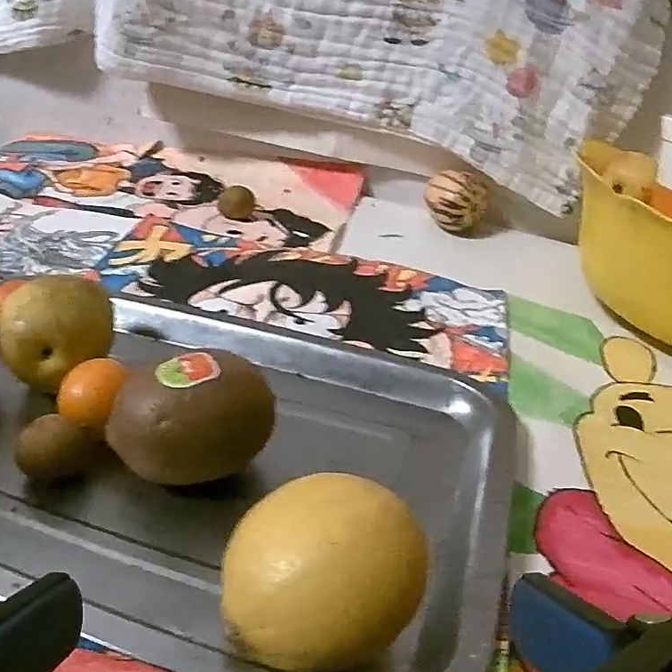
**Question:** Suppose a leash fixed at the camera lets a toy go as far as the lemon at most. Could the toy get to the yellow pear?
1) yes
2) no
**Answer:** 2

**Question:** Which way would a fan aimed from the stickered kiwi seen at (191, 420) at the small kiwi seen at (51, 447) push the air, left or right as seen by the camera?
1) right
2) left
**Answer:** 2

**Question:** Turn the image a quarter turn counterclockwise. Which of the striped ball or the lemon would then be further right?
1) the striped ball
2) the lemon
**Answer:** 2

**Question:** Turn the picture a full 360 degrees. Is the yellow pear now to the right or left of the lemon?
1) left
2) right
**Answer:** 1

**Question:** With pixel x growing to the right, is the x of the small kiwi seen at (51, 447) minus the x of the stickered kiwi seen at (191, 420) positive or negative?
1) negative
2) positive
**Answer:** 1

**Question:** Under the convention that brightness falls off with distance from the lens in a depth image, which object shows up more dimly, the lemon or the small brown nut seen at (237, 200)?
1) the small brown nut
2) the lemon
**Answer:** 1

